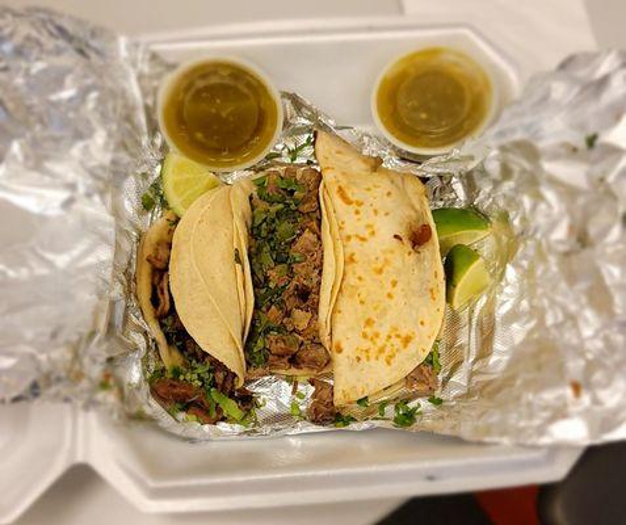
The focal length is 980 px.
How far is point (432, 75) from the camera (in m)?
0.584
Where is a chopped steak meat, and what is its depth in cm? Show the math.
Position in the image: (285, 272)
Opposite edges: (285, 366), (290, 167)
Size in the image = √((290 - 285)² + (366 - 167)²) = 199 px
Actual size ≈ 11.1 cm
Depth = focal length × actual size / size in the image = 980 × 11.1 / 199 = 54.7 cm
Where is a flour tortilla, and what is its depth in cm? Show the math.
Position in the image: (378, 272)
Opposite edges: (365, 156), (386, 385)
Size in the image = √((386 - 365)² + (385 - 156)²) = 230 px
Actual size ≈ 12.3 cm
Depth = focal length × actual size / size in the image = 980 × 12.3 / 230 = 52.4 cm
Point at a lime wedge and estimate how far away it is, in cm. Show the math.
Position in the image: (185, 181)
Opposite edges: (181, 155), (184, 213)
Size in the image = √((184 - 181)² + (213 - 155)²) = 58 px
Actual size ≈ 3.3 cm
Depth = focal length × actual size / size in the image = 980 × 3.3 / 58 = 55.8 cm
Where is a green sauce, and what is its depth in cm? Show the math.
Position in the image: (219, 114)
Opposite edges: (163, 104), (277, 125)
Size in the image = √((277 - 163)² + (125 - 104)²) = 116 px
Actual size ≈ 6.9 cm
Depth = focal length × actual size / size in the image = 980 × 6.9 / 116 = 58.3 cm
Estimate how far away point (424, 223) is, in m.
0.529
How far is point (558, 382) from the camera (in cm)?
48.4
